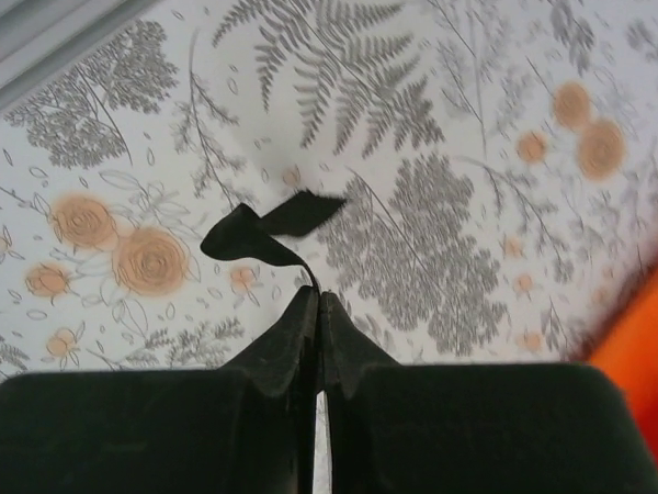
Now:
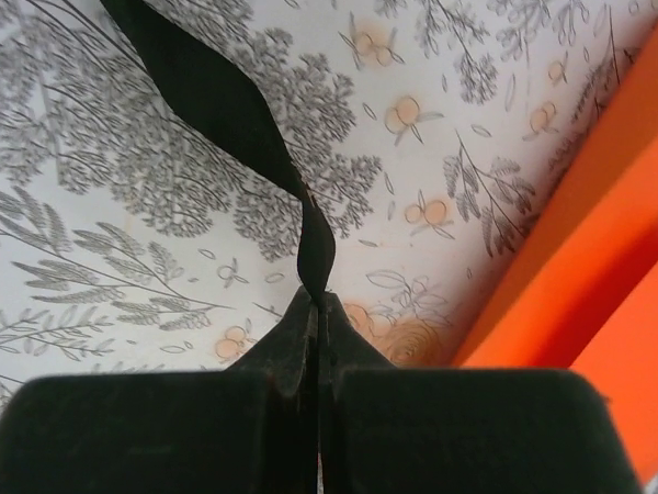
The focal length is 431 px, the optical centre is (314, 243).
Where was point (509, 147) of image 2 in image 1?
[579, 310]
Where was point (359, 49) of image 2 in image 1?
[505, 250]
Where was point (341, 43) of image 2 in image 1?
[498, 246]
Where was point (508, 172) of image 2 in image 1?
[577, 325]
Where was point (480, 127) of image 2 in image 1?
[563, 296]
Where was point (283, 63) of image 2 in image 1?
[470, 252]
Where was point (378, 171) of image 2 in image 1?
[505, 312]
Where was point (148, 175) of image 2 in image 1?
[396, 295]
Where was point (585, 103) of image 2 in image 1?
[624, 291]
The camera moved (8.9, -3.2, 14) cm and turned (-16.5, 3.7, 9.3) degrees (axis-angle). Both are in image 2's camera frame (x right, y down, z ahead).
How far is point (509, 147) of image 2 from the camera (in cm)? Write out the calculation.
Same point in image 1: (579, 310)
Lens distortion: small
With the camera's turn undone = (579, 310) rotated by (16.5, -3.7, -9.3) degrees = (542, 145)
Shift in x = 542 - 509 = 33 px
Pixels from centre = 542 - 314 = 228 px
Depth = (focal length * move right - pixels from centre * move ahead) / shift = (431 * 8.9 - 228 * 14) / 33 = (3835.9 - 3192) / 33 = 643.9 / 33 = 19.5 cm
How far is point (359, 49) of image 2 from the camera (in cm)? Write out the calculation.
Same point in image 1: (505, 250)
Lens distortion: small
With the camera's turn undone = (505, 250) rotated by (16.5, -3.7, -9.3) degrees = (469, 95)
Shift in x = 469 - 359 = 110 px
Pixels from centre = 469 - 314 = 155 px
Depth = (focal length * move right - pixels from centre * move ahead) / shift = (431 * 8.9 - 155 * 14) / 110 = (3835.9 - 2170) / 110 = 1665.9 / 110 = 15.1 cm
